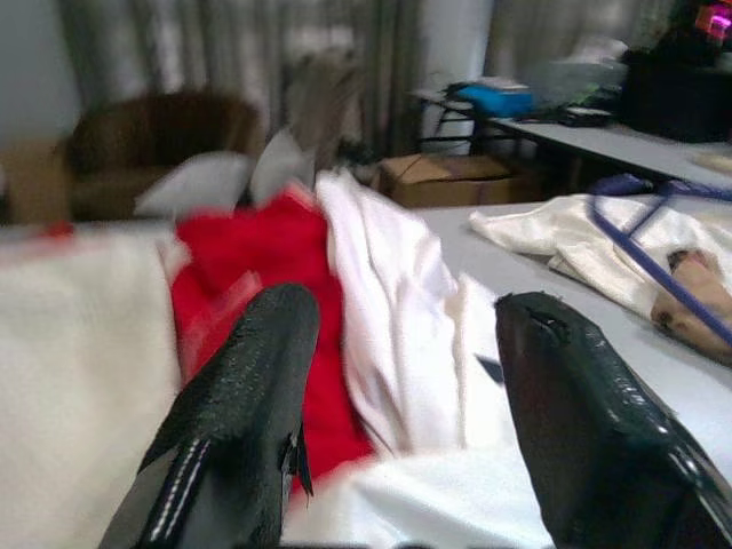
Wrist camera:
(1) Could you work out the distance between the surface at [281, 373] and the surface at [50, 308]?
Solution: Around 9 in
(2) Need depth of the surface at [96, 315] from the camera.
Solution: Around 10 in
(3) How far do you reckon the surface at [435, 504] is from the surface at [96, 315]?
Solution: Around 8 in
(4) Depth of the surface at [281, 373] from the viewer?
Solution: Around 3 in
